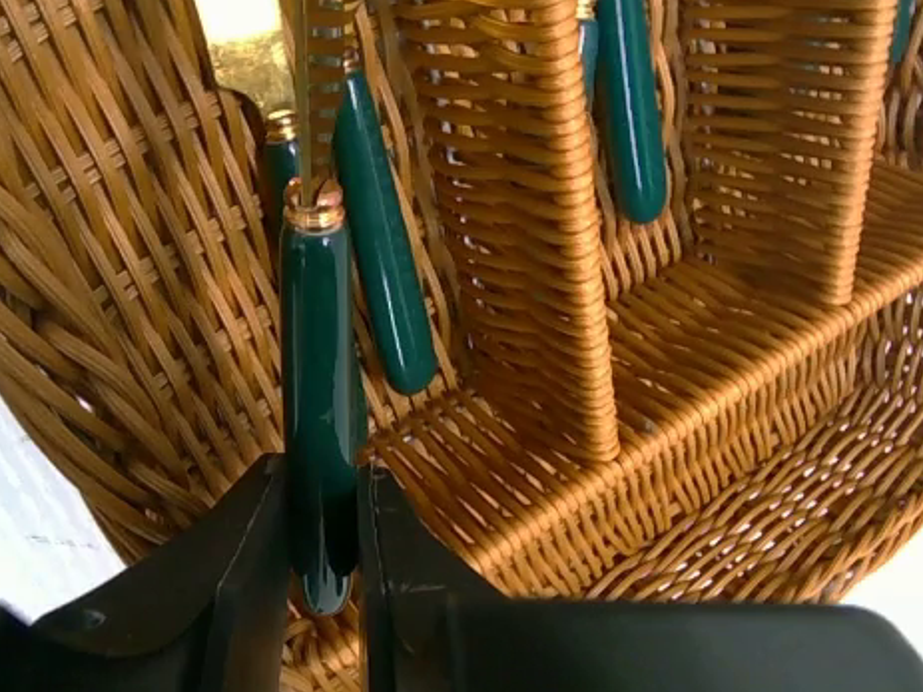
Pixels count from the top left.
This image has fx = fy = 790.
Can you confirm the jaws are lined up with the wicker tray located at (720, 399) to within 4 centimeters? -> no
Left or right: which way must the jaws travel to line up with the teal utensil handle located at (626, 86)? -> right
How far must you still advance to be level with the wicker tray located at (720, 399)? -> 40 millimeters
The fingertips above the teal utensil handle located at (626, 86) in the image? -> no
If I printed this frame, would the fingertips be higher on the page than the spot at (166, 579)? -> yes
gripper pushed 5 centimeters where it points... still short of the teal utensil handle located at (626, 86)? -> yes
